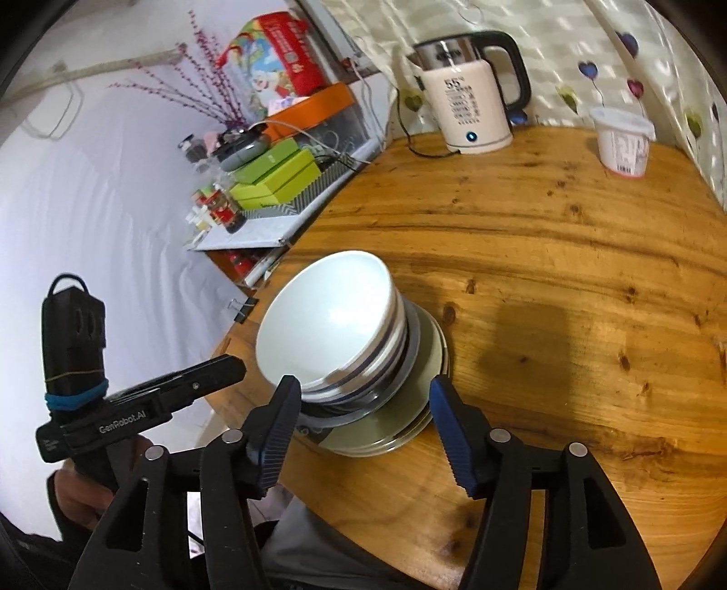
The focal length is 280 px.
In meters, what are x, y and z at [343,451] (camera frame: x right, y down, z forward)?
(-0.015, 0.110, 0.193)

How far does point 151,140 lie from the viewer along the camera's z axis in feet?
2.407

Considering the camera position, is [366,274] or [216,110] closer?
[366,274]

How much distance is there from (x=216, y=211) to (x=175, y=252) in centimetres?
43.7

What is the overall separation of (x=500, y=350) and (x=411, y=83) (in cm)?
70.3

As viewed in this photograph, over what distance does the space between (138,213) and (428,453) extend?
1.212 m

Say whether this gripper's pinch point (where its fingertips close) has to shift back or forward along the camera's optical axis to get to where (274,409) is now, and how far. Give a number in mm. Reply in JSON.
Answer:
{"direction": "back", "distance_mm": 34}

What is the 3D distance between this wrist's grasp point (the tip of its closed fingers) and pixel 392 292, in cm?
6.3

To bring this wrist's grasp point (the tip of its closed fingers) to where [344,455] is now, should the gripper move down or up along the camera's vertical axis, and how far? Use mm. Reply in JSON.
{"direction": "down", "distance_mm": 83}

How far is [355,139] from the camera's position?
0.731m

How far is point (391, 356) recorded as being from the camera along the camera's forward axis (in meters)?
0.171

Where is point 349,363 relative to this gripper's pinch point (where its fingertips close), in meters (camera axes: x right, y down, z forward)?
(-0.009, -0.006, 0.022)

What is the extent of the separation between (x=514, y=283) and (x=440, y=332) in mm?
102

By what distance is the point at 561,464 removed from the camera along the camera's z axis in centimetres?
6.0

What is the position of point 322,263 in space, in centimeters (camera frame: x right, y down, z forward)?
(-3.3, -3.6, 22.3)

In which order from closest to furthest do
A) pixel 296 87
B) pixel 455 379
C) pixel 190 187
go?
1. pixel 455 379
2. pixel 296 87
3. pixel 190 187

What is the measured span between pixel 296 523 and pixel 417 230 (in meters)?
0.430

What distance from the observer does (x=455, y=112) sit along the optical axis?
39.2cm

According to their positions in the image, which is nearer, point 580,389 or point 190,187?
point 580,389

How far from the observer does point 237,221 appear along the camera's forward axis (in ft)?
2.460

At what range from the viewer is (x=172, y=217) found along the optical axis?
911 mm

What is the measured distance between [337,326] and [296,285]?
5.2 centimetres

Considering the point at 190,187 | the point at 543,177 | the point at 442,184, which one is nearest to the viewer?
the point at 543,177

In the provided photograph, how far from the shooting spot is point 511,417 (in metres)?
0.178

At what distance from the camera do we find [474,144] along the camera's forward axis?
0.427m

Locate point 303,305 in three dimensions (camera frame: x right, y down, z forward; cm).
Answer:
(-4.8, -0.2, 22.4)

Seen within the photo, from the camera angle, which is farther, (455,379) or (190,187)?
(190,187)
